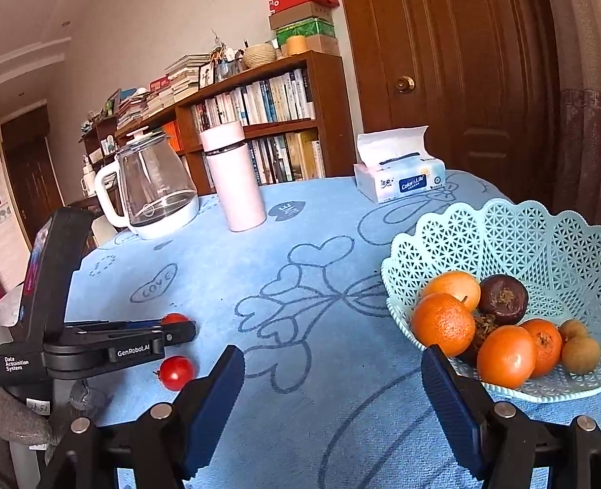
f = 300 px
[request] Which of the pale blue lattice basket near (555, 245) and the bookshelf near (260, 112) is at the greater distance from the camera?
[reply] The bookshelf.
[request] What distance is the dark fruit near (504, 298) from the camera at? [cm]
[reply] 17.8 cm.
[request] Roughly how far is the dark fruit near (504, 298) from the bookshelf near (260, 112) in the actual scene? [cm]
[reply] 124.1 cm.
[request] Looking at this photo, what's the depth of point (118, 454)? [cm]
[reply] 5.7 cm.
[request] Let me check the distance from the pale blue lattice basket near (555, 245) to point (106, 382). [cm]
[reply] 44.3 cm.
